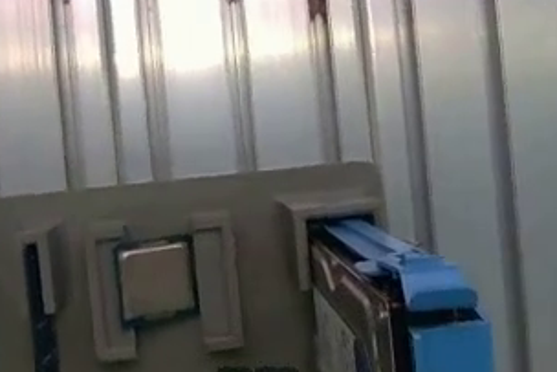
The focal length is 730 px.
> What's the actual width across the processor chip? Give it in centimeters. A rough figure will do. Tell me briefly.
Around 3 cm, I'd say.
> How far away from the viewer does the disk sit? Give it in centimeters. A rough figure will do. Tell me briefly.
The disk sits about 18 cm away.
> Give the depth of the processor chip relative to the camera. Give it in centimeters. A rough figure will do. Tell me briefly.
I'd estimate 32 cm.
